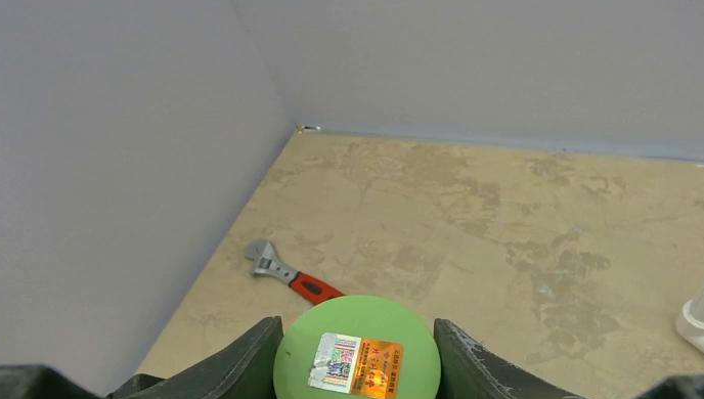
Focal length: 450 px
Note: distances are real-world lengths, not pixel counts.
The estimated distance from the spot at pixel (x=444, y=294) to the spot at pixel (x=181, y=187) is 45.0 cm.
Taking depth into account, the spot at pixel (x=559, y=297) and the spot at pixel (x=395, y=271) are 22.0 cm apart.
Looking through the camera, the spot at pixel (x=682, y=104) is about 56.3 cm away.
In terms of distance to the camera, between the spot at pixel (x=559, y=297) and the spot at pixel (x=395, y=271) the larger belongs to the spot at pixel (x=395, y=271).
The camera is separated from the spot at pixel (x=104, y=143) by 61.7 cm.
In this image, the depth of the spot at pixel (x=92, y=58) is roughly 58.9 cm.
In camera coordinates, the spot at pixel (x=444, y=294) has a depth of 59.2 cm.
A string stretched from the spot at pixel (x=104, y=143) to the spot at pixel (x=682, y=104) would measure 77.2 cm.
